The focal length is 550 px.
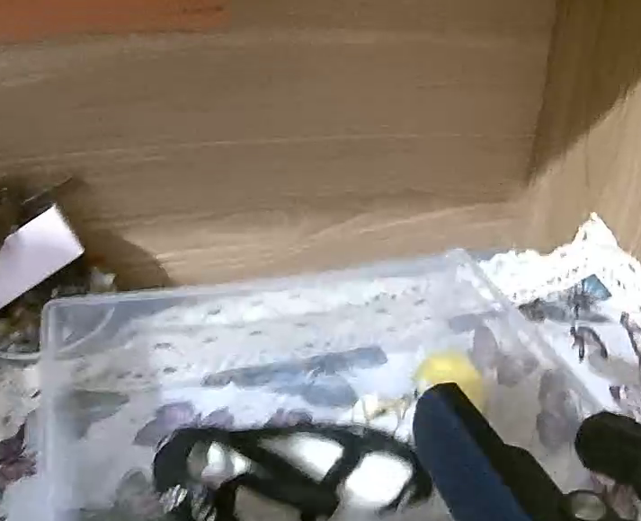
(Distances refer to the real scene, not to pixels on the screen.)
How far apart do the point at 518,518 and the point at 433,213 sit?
1.466ft

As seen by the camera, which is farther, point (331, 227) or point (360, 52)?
point (331, 227)

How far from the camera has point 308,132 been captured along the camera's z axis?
410 mm

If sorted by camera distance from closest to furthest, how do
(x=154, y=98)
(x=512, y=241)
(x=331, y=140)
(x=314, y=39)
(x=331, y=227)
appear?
(x=154, y=98)
(x=314, y=39)
(x=331, y=140)
(x=331, y=227)
(x=512, y=241)

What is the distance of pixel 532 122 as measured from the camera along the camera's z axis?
0.507 m

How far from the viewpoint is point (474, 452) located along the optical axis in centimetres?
9.5

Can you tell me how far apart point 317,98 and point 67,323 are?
0.240m

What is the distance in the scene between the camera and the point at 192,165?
0.382 meters

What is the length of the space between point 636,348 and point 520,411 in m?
0.141

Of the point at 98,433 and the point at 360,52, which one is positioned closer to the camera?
the point at 98,433

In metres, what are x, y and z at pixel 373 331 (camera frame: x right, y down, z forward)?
(0.039, 0.050, 0.392)

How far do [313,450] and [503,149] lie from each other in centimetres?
36.8

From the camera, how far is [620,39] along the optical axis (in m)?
0.395

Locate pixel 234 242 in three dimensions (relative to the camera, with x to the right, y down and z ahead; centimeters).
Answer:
(-6.8, -1.5, 43.1)

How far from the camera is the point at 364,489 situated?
0.239m

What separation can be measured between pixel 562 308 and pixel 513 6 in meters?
0.257

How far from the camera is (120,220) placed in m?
0.377

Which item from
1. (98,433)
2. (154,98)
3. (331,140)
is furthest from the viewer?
(331,140)

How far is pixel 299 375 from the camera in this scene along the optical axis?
0.347m

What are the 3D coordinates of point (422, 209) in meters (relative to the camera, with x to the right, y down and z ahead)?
(0.094, -0.045, 0.500)

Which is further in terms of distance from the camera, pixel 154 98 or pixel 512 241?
pixel 512 241

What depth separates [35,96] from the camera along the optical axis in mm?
306

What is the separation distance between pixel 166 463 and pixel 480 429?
169mm
